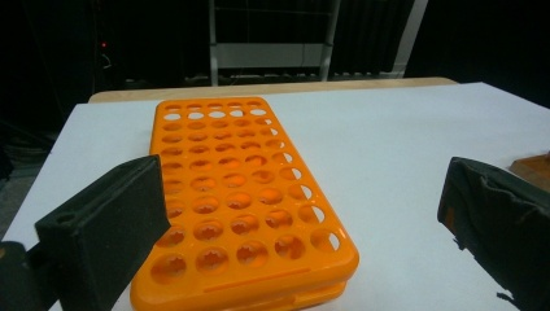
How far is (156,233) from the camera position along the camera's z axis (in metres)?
0.084

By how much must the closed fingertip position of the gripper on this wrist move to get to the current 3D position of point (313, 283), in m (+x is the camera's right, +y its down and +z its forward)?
(0.011, 0.065, 0.044)

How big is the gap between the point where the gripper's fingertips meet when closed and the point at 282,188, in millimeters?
98

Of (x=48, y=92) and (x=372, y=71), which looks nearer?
(x=48, y=92)

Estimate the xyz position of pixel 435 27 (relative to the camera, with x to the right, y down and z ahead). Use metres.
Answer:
(0.790, -0.626, 1.365)

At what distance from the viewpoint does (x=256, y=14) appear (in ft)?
6.022

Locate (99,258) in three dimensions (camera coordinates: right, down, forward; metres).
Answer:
(-0.038, 0.022, 0.060)

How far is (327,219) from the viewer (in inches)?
7.34

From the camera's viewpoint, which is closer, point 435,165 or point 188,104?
point 188,104

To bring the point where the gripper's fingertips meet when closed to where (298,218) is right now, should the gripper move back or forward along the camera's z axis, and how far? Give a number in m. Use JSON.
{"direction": "forward", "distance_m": 0.073}

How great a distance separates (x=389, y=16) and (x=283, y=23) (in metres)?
0.999

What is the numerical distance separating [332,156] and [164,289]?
9.61 inches

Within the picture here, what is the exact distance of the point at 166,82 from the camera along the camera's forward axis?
5.670 feet

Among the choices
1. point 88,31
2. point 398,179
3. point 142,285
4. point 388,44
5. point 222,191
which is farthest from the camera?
point 388,44

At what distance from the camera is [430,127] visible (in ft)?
1.400

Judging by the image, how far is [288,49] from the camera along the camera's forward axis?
1825mm

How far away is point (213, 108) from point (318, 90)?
1.000 feet

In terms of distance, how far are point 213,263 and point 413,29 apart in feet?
9.268

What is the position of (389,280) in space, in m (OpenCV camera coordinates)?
(0.085, 0.092, 0.205)

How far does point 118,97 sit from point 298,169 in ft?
1.256

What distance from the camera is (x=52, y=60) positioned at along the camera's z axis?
1.137 m

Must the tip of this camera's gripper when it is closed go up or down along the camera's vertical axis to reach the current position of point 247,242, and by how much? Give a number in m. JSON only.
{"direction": "down", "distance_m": 0.046}

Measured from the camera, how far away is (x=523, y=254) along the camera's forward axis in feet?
0.203

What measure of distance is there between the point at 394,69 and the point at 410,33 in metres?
0.326

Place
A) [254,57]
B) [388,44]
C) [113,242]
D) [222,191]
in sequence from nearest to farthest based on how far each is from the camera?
1. [113,242]
2. [222,191]
3. [254,57]
4. [388,44]

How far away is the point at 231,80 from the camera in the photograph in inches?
85.01

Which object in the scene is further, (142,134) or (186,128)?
(142,134)
